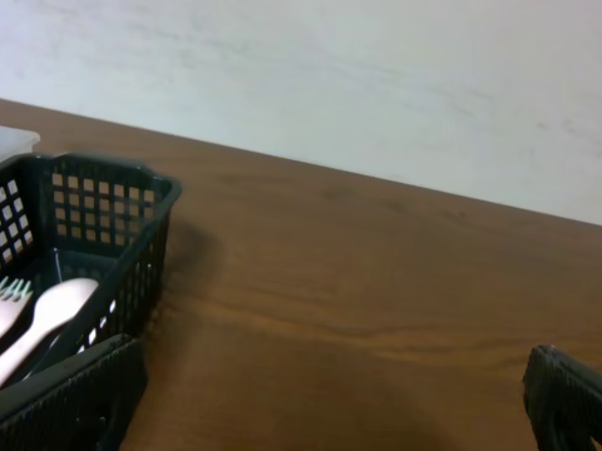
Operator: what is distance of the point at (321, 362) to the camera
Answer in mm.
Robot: Maybe 308 mm.
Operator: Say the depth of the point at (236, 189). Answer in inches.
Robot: Approximately 20.3 in.
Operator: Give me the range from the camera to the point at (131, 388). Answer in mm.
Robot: That's 95 mm.
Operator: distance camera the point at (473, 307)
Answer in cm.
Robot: Its depth is about 39.0 cm.
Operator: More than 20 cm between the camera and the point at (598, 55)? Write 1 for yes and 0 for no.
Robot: 1
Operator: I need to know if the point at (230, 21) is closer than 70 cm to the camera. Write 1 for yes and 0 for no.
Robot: 1
